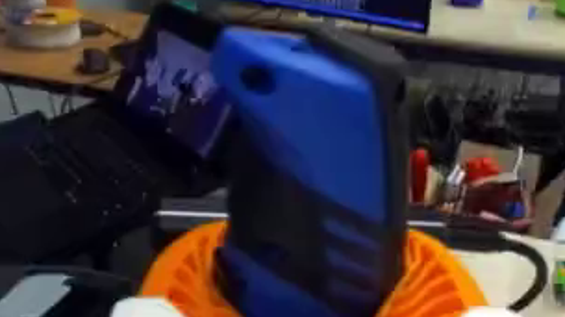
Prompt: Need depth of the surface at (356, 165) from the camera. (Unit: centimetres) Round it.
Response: 15 centimetres from the camera.

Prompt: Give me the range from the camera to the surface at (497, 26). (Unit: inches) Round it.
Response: Roughly 84 inches.

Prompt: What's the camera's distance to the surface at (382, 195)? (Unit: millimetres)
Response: 152 millimetres, roughly.

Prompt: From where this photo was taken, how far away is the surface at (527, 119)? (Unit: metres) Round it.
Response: Depth: 2.69 metres.

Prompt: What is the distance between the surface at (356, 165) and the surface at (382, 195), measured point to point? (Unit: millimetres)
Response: I'd say 9 millimetres.

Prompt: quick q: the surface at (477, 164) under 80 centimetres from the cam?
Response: no

